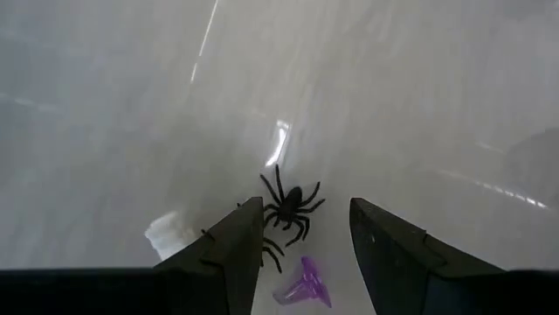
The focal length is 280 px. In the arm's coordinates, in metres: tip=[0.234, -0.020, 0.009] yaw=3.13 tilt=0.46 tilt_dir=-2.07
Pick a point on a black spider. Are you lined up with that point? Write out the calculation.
Black spider: at (290, 209)
Going straight down, the gripper lands at: (295, 205)
Offset right in the picture ≈ -0.003 m
Offset up in the picture ≈ -0.002 m
Picture right, in the arm's axes = (cos(yaw), sin(yaw)) = (cos(3.13), sin(3.13)) = (-1.000, 0.012)
Picture up, in the arm's axes = (-sin(yaw), cos(yaw)) = (-0.012, -1.000)
Move = offset right × picture right + offset up × picture up = -0.003 × (-1.000, 0.012) + (-0.002) × (-0.012, -1.000) = (0.003, 0.002) m
Target = tip + move = (0.234, -0.020) + (0.003, 0.002) = (0.237, -0.018) m
Distance to move = √(0.003² + 0.002²) = 0.004 m
Lined up (within 0.02 m)? 0.004 < 0.02, so yes
